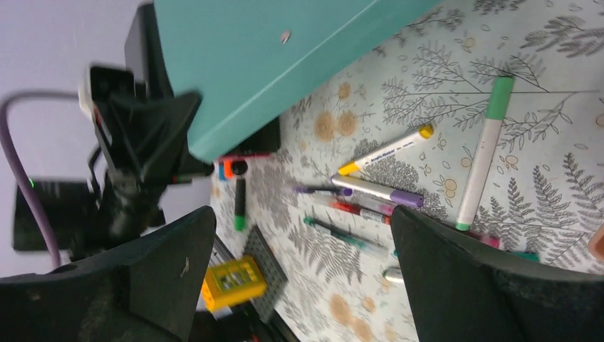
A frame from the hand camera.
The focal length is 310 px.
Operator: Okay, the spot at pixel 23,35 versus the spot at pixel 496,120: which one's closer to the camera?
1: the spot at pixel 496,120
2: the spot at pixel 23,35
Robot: 1
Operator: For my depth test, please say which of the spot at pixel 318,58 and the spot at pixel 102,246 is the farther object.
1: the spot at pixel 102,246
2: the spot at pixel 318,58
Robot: 1
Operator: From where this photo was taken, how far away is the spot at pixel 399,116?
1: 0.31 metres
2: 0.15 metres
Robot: 1
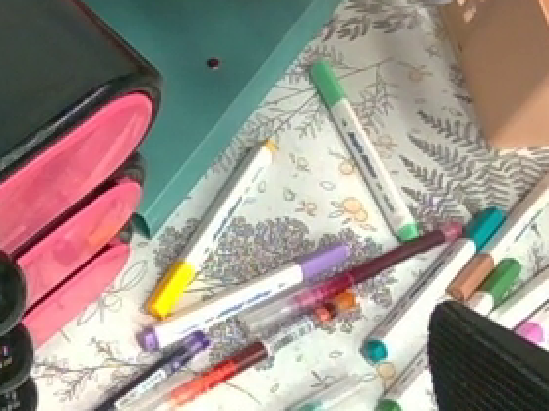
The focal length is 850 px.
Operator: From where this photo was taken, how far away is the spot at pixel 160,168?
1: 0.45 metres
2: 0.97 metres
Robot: 1
